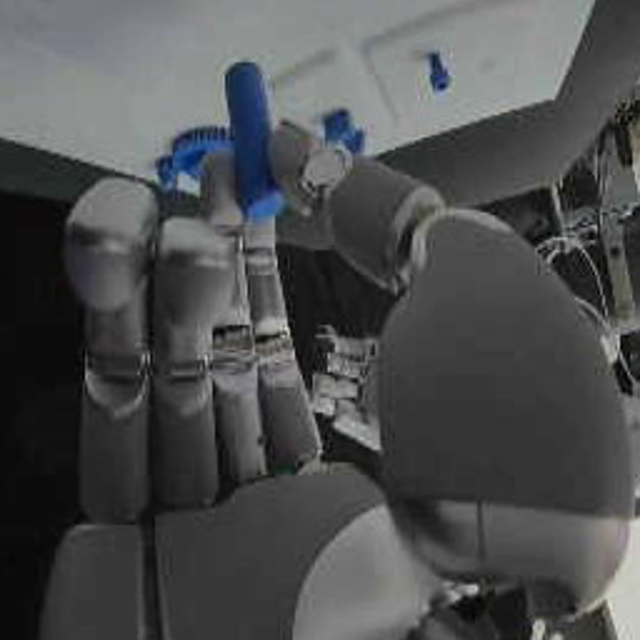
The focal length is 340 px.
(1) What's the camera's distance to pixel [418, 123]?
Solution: 28.3cm.
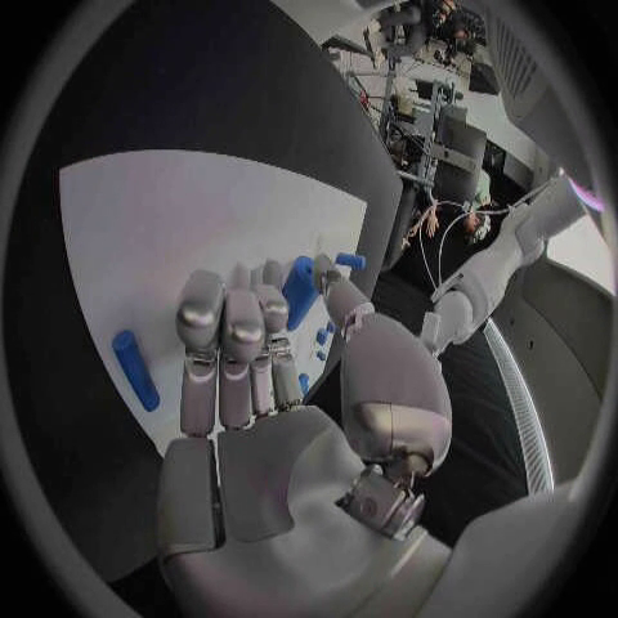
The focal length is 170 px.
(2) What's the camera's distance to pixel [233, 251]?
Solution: 12.3cm.
